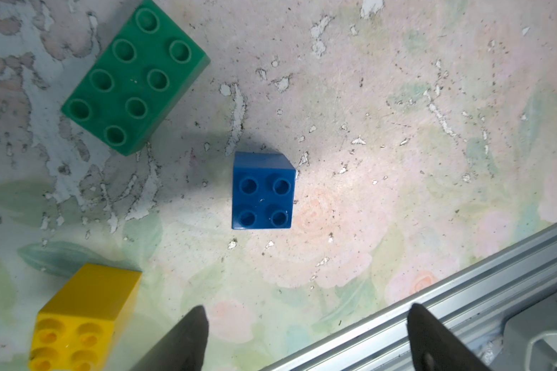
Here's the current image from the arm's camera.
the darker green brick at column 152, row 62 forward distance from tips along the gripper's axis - 0.059 m
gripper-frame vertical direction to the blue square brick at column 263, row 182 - up
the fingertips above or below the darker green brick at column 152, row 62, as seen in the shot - below
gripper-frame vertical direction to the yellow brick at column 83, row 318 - down
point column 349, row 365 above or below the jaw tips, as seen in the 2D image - below
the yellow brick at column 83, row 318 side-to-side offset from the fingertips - left by 0.109 m
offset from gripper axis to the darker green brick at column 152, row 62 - left by 0.072 m, up by 0.081 m
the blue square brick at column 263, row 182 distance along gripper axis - 0.042 m
